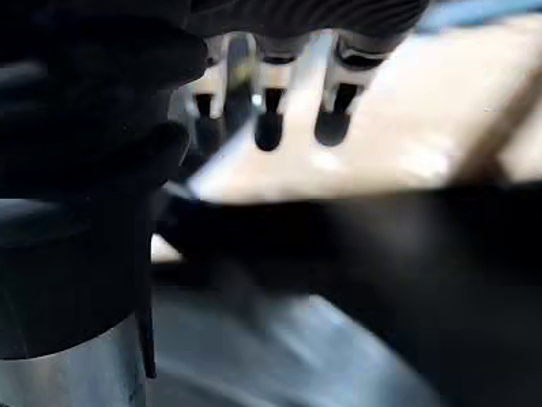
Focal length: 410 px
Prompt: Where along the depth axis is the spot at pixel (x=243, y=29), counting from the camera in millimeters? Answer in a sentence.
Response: Its depth is about 90 millimeters.

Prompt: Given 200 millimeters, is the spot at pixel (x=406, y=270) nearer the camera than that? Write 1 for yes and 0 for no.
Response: 1

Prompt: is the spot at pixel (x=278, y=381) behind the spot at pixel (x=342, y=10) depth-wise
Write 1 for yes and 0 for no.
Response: 1

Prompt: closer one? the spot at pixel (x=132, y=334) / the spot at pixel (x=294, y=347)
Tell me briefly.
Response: Should be the spot at pixel (x=132, y=334).

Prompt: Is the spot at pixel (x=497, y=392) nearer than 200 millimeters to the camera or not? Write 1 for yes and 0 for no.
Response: 1

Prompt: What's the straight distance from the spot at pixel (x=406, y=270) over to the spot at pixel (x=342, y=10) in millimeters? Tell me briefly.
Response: Close to 97 millimeters.

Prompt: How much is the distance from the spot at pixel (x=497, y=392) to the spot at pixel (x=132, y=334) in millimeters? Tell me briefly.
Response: approx 93 millimeters

